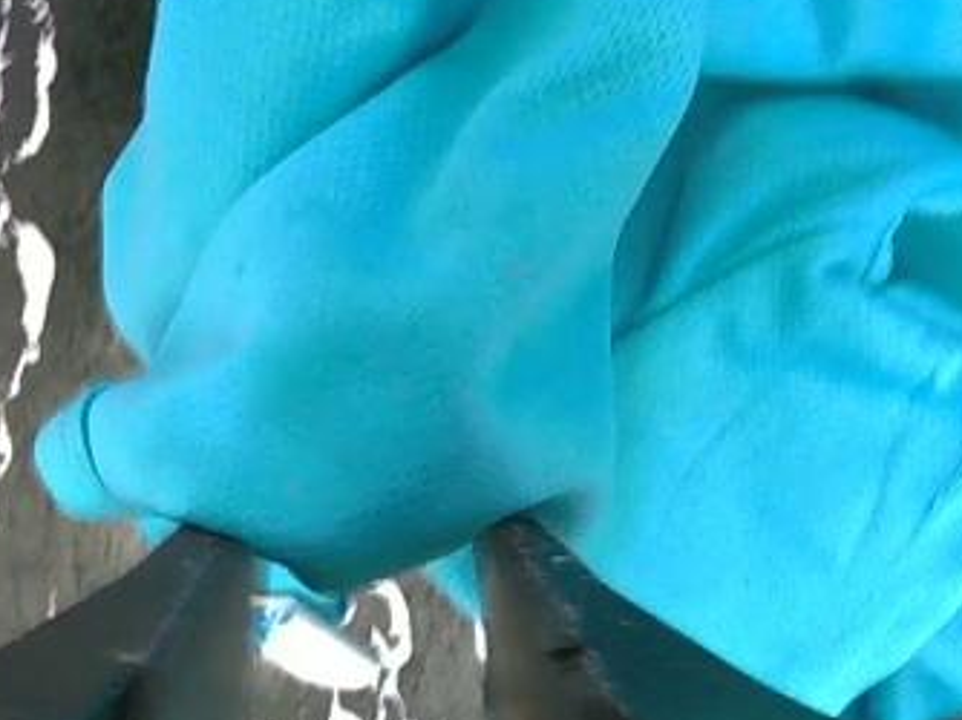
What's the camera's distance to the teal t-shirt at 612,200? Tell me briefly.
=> 14.1 centimeters or so.
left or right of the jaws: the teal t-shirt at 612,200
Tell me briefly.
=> Right, that's it.
